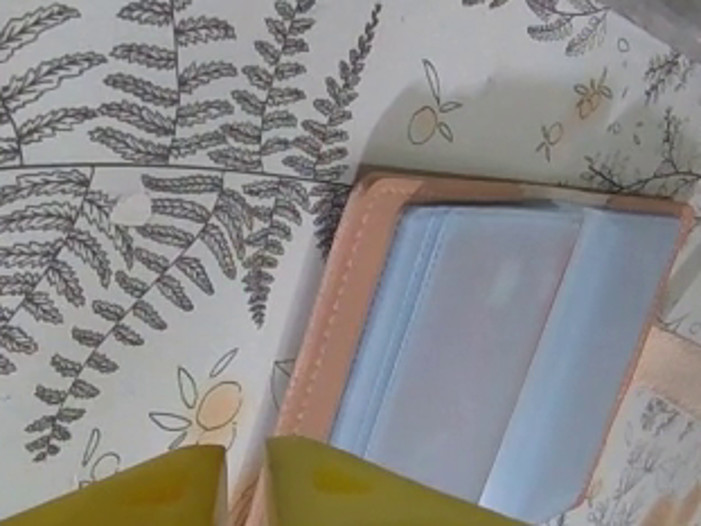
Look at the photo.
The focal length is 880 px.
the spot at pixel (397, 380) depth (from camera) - 18.4 cm
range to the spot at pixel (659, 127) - 25.7 cm
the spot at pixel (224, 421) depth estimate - 16.8 cm
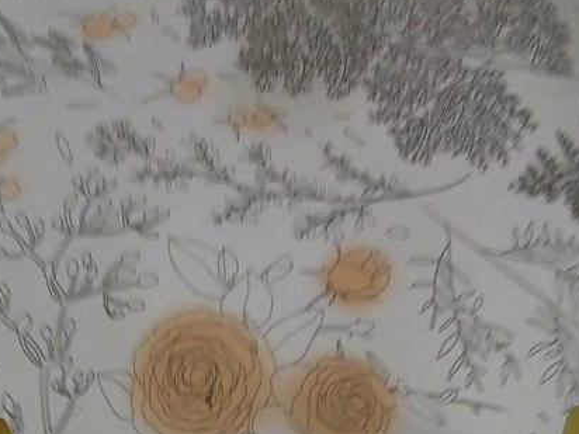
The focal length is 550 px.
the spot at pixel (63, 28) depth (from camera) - 21.6 cm
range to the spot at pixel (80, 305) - 16.2 cm
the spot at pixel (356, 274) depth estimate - 17.1 cm
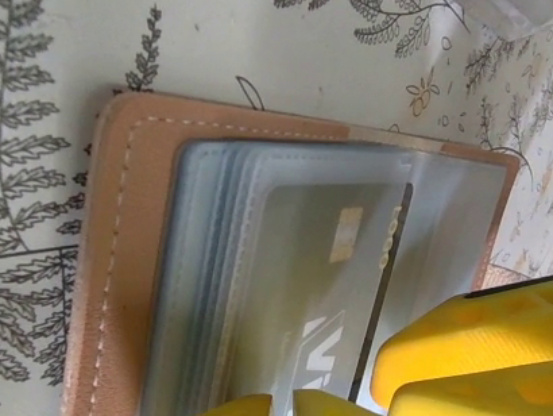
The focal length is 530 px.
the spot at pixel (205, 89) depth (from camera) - 8.3 cm
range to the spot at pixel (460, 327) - 12.9 cm
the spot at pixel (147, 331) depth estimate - 7.9 cm
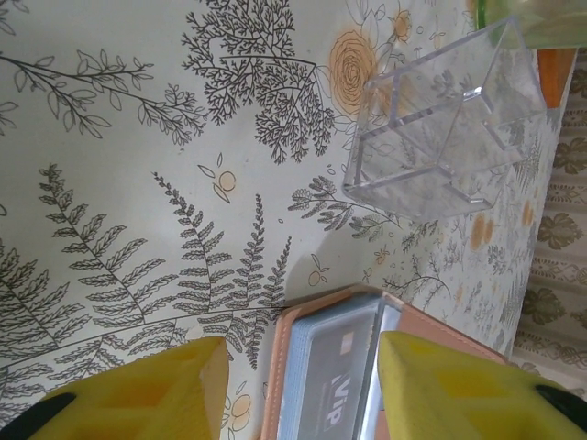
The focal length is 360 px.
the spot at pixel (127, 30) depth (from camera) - 10.0 cm
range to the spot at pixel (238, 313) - 14.8 cm
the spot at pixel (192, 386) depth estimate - 6.6 cm
